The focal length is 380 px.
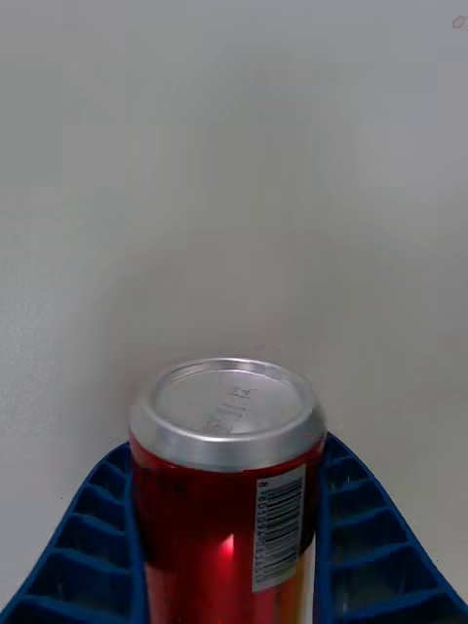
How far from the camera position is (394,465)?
0.17 m

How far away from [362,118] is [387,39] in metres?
0.03

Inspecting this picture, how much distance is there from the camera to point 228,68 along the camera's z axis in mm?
124

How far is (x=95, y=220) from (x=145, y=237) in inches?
0.65

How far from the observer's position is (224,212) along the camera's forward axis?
0.432ft

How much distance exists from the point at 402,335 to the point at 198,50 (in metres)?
0.13

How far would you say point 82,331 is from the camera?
127 millimetres

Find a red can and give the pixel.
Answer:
(229, 487)

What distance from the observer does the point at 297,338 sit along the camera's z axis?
0.15 m

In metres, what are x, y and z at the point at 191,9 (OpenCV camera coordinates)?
(-0.013, -0.095, 0.118)

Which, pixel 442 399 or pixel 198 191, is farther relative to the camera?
pixel 442 399

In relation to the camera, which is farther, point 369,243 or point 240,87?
point 369,243

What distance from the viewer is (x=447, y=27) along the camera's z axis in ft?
0.46

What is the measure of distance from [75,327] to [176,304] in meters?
0.03

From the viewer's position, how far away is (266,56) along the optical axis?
0.13m

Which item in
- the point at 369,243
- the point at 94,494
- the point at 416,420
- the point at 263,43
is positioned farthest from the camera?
the point at 416,420

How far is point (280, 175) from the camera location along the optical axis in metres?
0.13

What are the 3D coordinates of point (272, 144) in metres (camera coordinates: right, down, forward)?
(0.014, -0.058, 0.132)
